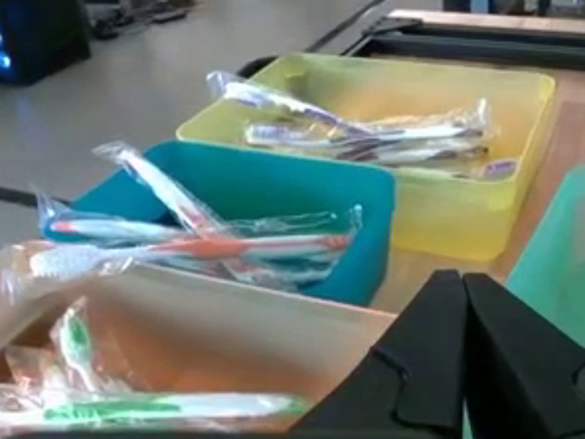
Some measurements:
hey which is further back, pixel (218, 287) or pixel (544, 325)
Pixel (218, 287)
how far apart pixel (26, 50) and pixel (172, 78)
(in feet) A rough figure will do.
About 3 ft
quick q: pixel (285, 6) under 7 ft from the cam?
No
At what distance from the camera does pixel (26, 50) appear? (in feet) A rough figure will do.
About 12 ft
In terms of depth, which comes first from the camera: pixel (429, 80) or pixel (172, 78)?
Pixel (429, 80)
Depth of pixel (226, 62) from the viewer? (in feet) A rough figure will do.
About 12 ft
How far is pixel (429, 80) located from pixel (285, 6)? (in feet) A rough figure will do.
About 13 ft
